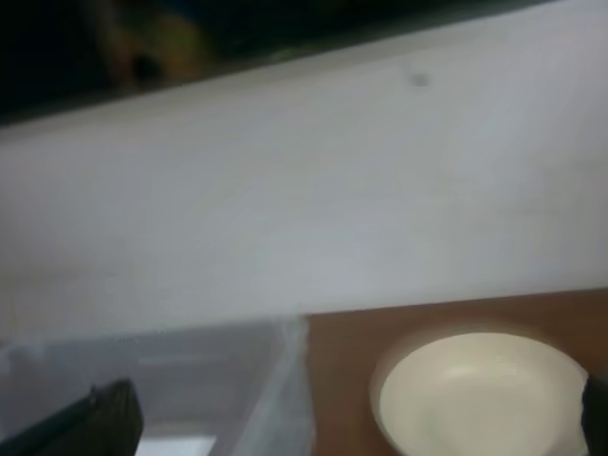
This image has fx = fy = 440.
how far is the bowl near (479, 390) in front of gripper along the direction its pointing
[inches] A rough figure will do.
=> approximately 11 in
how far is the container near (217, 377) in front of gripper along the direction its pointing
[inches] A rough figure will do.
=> approximately 12 in
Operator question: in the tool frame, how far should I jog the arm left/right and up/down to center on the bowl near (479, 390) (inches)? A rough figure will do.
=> right by 5 in; down by 11 in
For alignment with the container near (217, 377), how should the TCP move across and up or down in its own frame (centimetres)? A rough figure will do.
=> left by 15 cm; down by 27 cm
